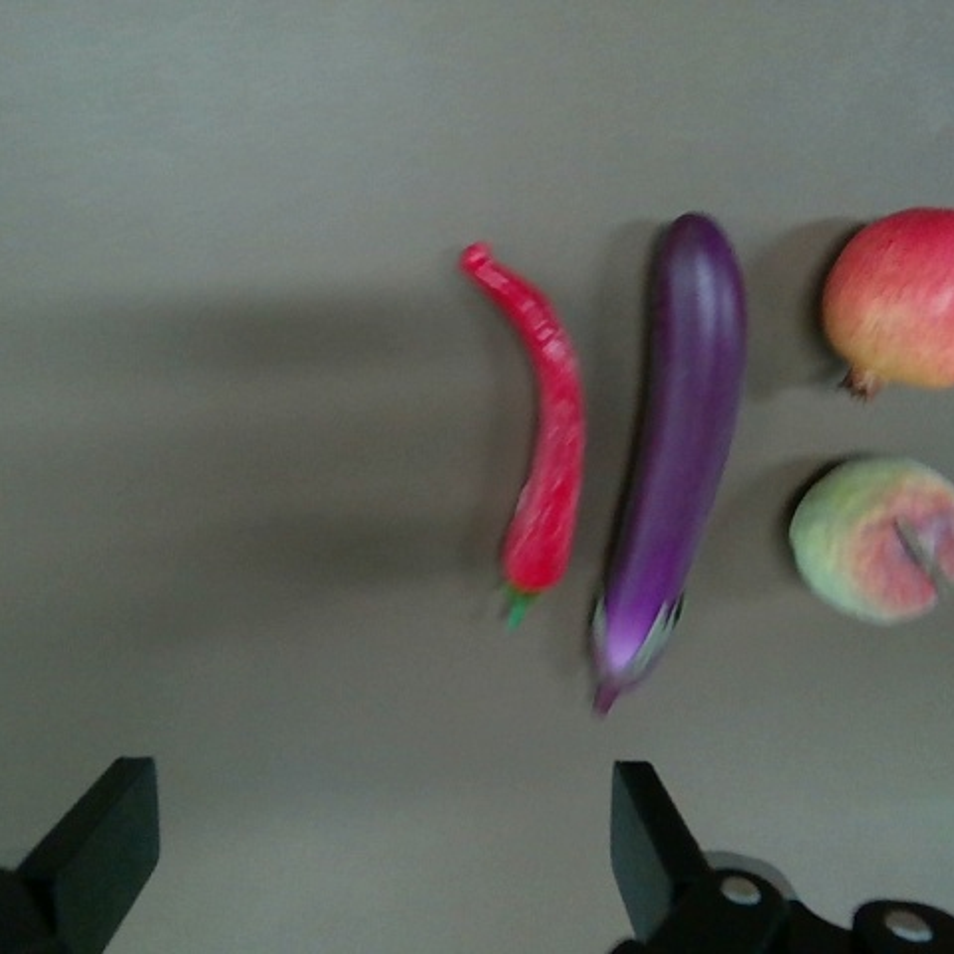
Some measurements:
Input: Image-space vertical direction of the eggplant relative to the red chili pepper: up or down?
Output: up
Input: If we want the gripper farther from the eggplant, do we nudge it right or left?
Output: left
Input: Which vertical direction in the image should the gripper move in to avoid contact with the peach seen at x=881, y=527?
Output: down
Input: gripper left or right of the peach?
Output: left
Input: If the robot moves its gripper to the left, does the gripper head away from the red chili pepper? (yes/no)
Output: yes
